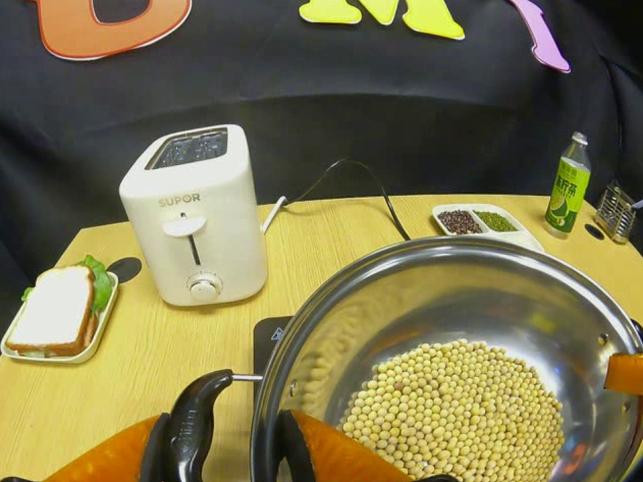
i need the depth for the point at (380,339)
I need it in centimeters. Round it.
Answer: 21
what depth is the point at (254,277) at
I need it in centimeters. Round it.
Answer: 31
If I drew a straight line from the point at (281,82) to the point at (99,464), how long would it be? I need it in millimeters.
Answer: 568
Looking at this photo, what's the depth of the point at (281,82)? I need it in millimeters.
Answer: 481
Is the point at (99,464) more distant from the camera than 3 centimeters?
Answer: yes
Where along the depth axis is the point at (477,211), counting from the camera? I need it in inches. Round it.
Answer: 19
